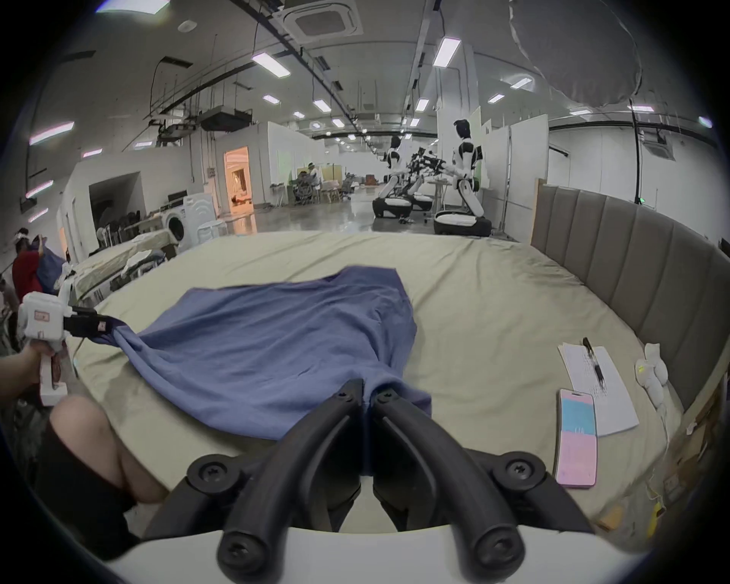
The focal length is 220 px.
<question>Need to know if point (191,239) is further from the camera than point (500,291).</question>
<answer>Yep</answer>
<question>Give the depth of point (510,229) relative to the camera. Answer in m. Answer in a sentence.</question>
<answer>Measured from the camera, point (510,229) is 2.70 m away.</answer>
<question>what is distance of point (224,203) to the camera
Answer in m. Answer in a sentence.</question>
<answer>Along the camera's viewing axis, point (224,203) is 6.58 m out.</answer>
